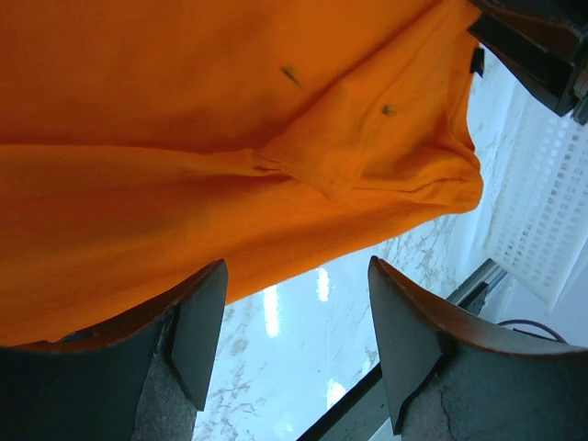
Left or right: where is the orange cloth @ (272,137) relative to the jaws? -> left
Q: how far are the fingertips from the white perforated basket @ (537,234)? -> 15.8 in
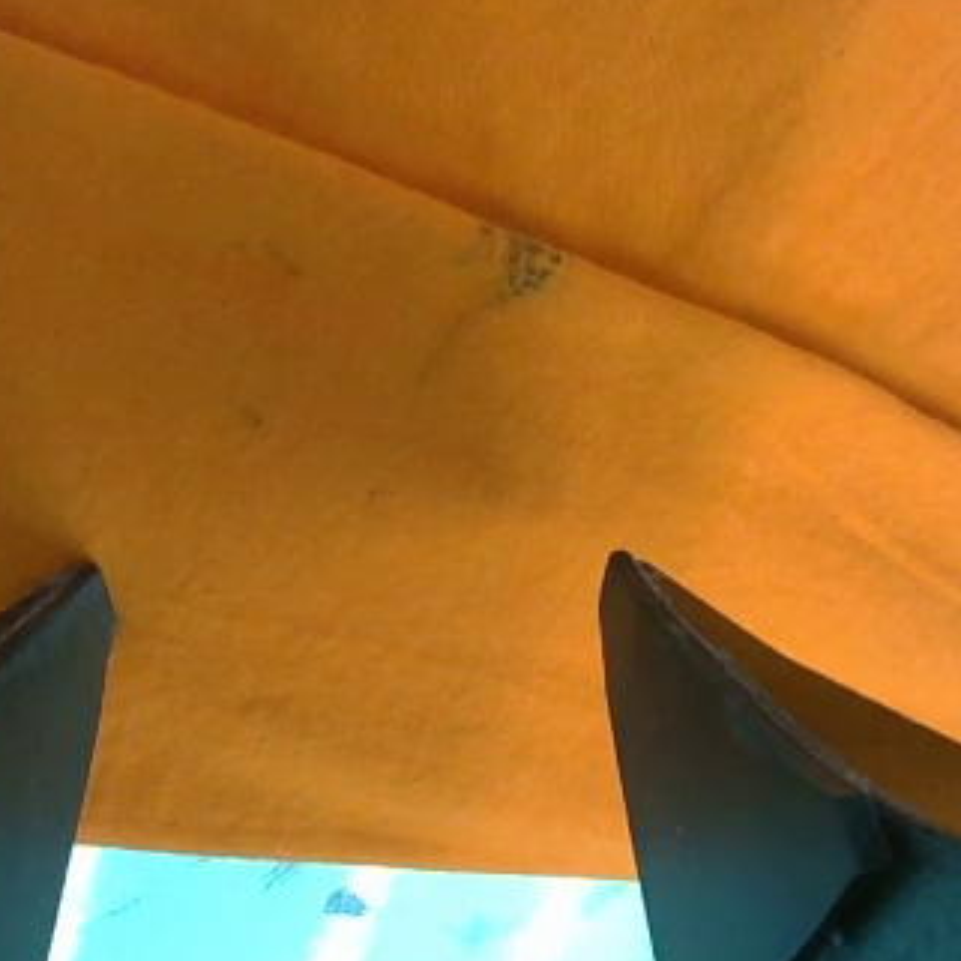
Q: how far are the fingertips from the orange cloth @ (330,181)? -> 2.0 in
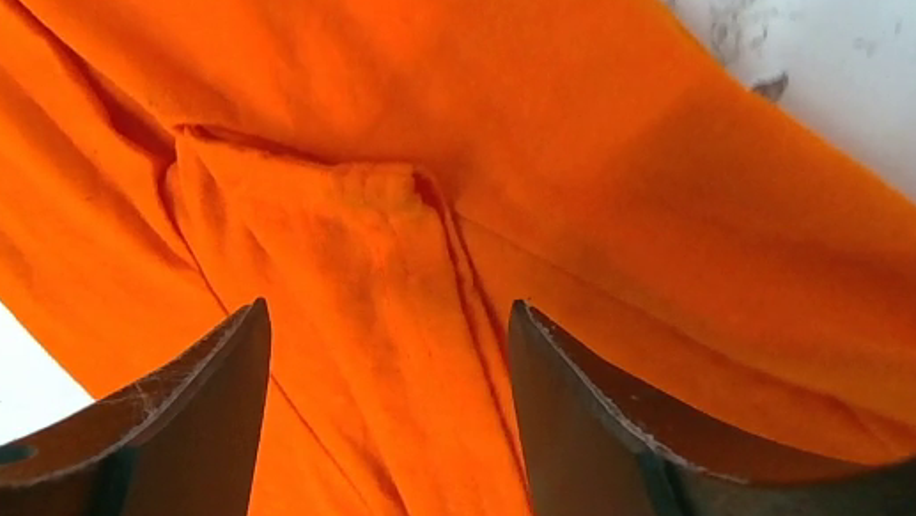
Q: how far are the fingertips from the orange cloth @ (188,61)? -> 3.6 in
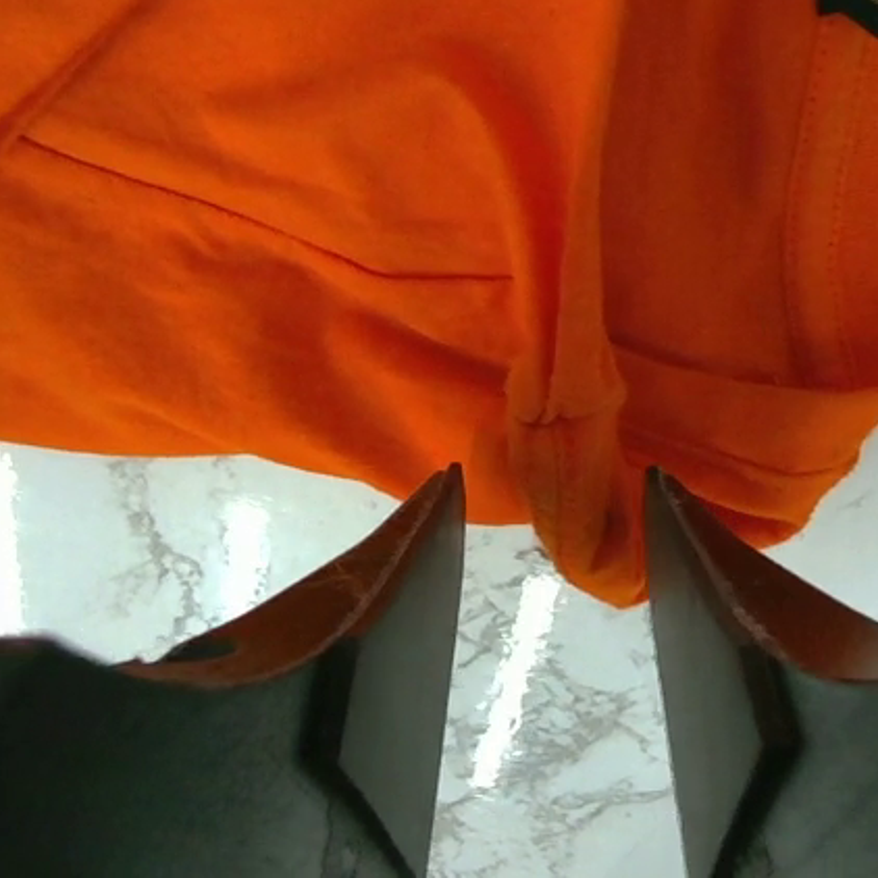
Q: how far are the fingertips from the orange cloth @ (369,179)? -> 2.6 in
